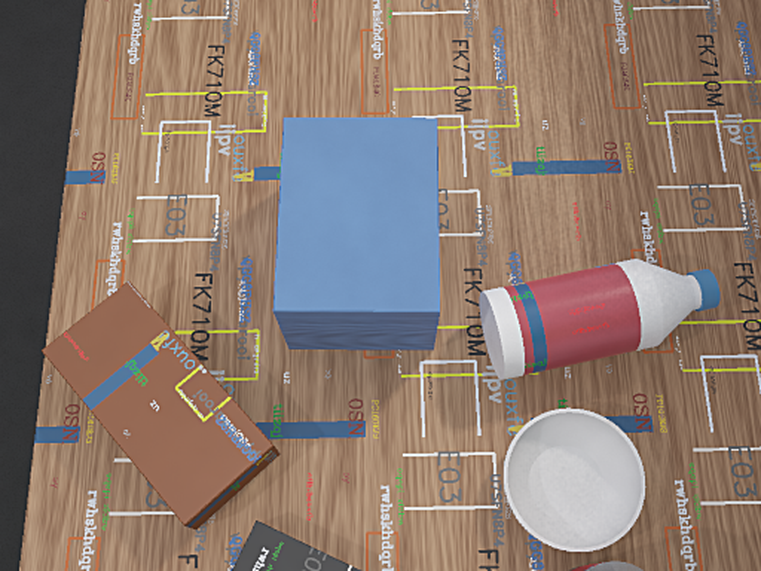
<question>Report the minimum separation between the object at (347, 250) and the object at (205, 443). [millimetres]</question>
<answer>57</answer>
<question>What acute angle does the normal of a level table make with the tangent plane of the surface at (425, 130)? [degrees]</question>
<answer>90</answer>
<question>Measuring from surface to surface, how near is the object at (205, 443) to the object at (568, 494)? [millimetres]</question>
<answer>162</answer>
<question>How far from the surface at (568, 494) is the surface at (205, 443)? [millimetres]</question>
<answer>264</answer>
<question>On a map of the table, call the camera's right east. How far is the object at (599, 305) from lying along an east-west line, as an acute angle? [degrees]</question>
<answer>12</answer>
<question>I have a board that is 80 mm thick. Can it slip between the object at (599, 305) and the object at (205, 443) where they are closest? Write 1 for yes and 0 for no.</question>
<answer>1</answer>
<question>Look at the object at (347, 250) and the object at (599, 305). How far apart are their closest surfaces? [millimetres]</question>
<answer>34</answer>
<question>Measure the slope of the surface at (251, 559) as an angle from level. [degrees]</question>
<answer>0</answer>
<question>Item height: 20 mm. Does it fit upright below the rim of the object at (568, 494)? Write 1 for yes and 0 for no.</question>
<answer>1</answer>
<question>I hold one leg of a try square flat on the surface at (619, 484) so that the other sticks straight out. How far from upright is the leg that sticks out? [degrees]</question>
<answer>41</answer>
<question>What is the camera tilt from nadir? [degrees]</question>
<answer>20</answer>
